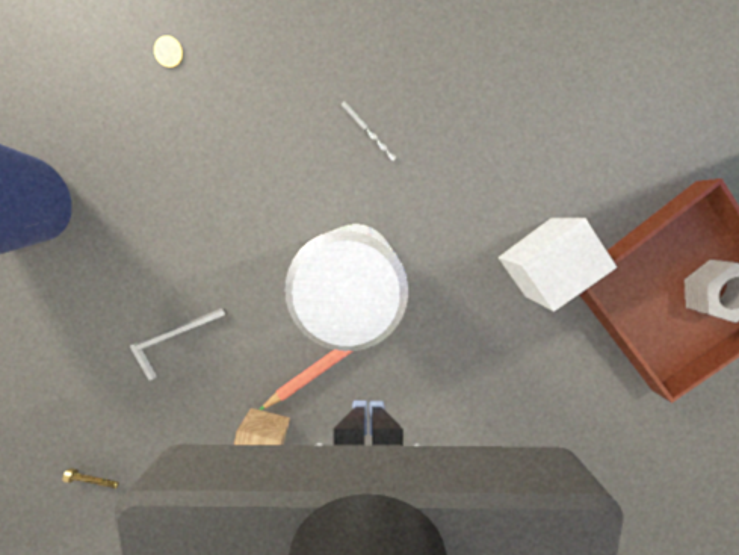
Input: In this photo, does the cube near (x=262, y=428) lie less than 10 centimeters from the point the shot was taken from? Yes or no?
Output: No
Input: In this photo, does the tray near (x=662, y=292) lie less than 19 centimeters from the point the shot was taken from? Yes or no?
Output: No
Input: In this photo, does the can near (x=346, y=289) lie less than 7 centimeters from the point the shot was taken from? Yes or no?
Output: No
